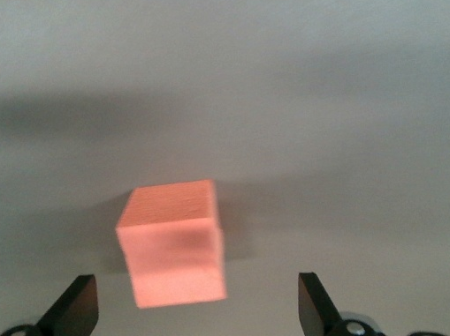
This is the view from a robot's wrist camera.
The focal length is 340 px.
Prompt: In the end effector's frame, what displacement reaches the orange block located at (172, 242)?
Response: left by 17 mm; up by 2 mm; forward by 41 mm

